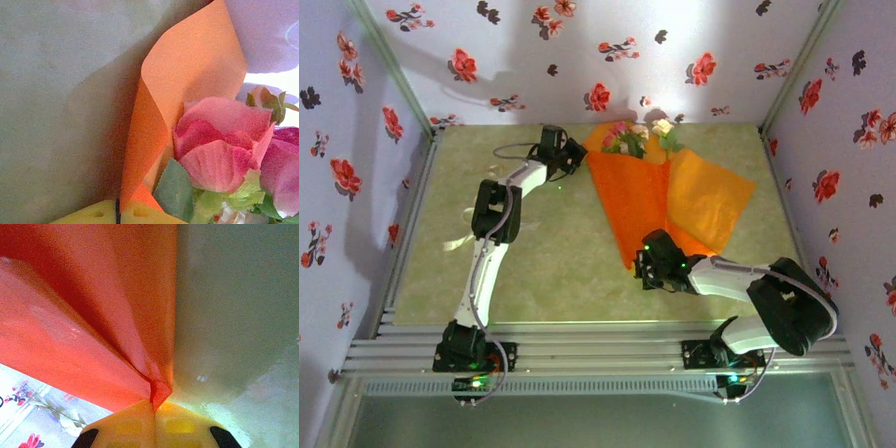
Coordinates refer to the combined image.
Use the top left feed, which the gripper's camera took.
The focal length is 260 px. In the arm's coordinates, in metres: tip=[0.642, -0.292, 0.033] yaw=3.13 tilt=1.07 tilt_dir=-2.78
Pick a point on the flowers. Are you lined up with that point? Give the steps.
Flowers: at (223, 142)
Spot straight below the gripper: (102, 192)
Gap right in the picture ≈ 0.056 m
Gap up in the picture ≈ 0.011 m
Picture right, in the arm's axes = (cos(yaw), sin(yaw)) = (cos(3.13), sin(3.13)) = (-1.000, 0.012)
Picture up, in the arm's axes = (-sin(yaw), cos(yaw)) = (-0.012, -1.000)
Move = gap right × picture right + gap up × picture up = 0.056 × (-1.000, 0.012) + 0.011 × (-0.012, -1.000) = (-0.056, -0.010) m
New position = tip + move = (0.642, -0.292) + (-0.056, -0.010) = (0.586, -0.302) m
Length of the move = √((-0.056)² + (-0.010)²) = 0.057 m
Lined up (within 0.02 m)? 0.057 ≥ 0.02, so no
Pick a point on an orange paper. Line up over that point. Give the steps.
Orange paper: at (189, 68)
Spot straight below the gripper: (102, 192)
Gap right in the picture ≈ 0.070 m
Gap up in the picture ≈ 0.045 m
Picture right, in the arm's axes = (cos(yaw), sin(yaw)) = (cos(3.13), sin(3.13)) = (-1.000, 0.012)
Picture up, in the arm's axes = (-sin(yaw), cos(yaw)) = (-0.012, -1.000)
Move = gap right × picture right + gap up × picture up = 0.070 × (-1.000, 0.012) + 0.045 × (-0.012, -1.000) = (-0.071, -0.044) m
New position = tip + move = (0.642, -0.292) + (-0.071, -0.044) = (0.571, -0.336) m
Length of the move = √((-0.071)² + (-0.044)²) = 0.084 m
Already lined up (within 0.02 m)? 0.084 ≥ 0.02, so no
